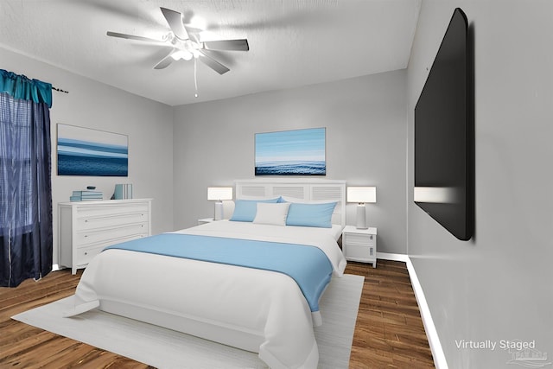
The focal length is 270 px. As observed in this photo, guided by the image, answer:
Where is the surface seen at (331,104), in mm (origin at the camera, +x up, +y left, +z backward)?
(1265, -864, -4270)

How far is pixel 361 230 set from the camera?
375cm

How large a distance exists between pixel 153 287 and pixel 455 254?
6.58 ft

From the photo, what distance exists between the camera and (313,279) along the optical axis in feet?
6.64

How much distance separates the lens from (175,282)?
2004 millimetres

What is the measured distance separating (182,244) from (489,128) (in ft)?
7.77

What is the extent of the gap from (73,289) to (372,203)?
3923mm

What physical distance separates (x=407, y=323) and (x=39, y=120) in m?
4.65

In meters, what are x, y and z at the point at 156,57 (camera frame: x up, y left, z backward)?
(1.60, 1.51, -3.41)

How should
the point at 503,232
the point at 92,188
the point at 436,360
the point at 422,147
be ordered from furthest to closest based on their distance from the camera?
the point at 92,188 > the point at 422,147 > the point at 436,360 > the point at 503,232

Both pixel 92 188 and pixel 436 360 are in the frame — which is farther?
pixel 92 188

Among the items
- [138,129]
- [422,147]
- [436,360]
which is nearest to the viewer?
[436,360]

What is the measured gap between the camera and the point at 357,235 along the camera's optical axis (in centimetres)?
370

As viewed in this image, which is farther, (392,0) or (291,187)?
(291,187)

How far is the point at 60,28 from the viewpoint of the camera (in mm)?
2742

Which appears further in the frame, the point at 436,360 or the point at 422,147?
the point at 422,147

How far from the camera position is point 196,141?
17.6 feet

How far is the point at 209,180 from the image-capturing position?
5.23m

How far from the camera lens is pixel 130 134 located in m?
4.73

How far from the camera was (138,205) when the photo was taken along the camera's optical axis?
14.4 ft

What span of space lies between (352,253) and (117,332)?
9.29 feet

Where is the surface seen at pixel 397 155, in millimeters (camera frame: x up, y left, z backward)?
(421, -1726, -3883)

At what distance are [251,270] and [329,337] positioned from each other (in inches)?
31.4
